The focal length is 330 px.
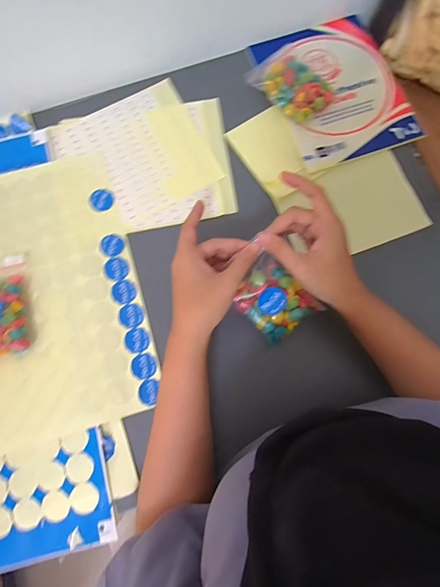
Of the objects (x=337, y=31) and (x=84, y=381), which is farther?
(x=337, y=31)

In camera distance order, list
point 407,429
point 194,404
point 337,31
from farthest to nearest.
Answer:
point 337,31 > point 194,404 > point 407,429

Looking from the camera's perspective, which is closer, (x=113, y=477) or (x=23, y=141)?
(x=113, y=477)

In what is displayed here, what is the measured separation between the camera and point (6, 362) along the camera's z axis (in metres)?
0.367

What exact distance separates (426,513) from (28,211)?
0.462m

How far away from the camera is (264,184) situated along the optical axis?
409mm

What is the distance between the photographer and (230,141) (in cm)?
42.1

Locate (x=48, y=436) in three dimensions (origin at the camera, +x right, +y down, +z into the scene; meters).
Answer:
(-0.184, 0.154, 0.349)

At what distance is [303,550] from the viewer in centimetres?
15.9

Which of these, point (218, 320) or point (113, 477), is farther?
point (113, 477)

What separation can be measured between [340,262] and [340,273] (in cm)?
1.1

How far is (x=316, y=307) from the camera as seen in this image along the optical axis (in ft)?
1.138

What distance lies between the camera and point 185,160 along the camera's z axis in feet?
1.367

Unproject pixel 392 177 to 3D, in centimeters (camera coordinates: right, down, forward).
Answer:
(21.8, -14.7, 41.2)

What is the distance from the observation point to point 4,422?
351 millimetres

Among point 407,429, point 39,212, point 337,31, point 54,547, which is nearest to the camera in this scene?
point 407,429

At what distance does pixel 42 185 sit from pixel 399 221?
0.454m

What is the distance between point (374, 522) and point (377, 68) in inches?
20.38

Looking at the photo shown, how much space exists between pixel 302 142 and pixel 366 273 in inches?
7.86

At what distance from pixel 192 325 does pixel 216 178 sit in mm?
210

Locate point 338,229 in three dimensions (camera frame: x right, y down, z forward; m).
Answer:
(0.108, -0.059, 0.298)

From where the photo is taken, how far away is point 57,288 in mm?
381

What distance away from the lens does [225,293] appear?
302 mm
